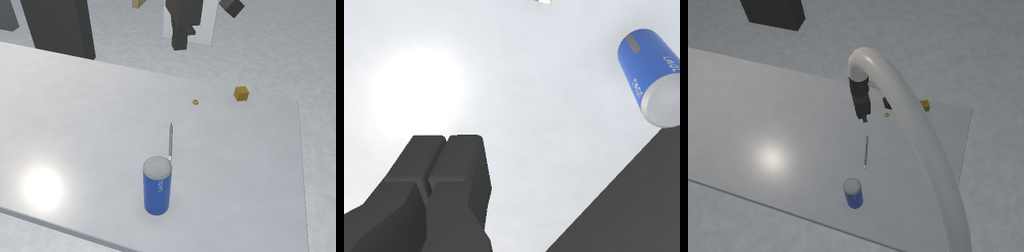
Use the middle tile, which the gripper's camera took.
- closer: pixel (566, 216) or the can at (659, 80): the can at (659, 80)
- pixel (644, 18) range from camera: 13.1 inches
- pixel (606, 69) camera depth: 14.6 inches
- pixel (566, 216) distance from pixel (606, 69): 11.3 inches
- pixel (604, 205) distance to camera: 34.2 inches
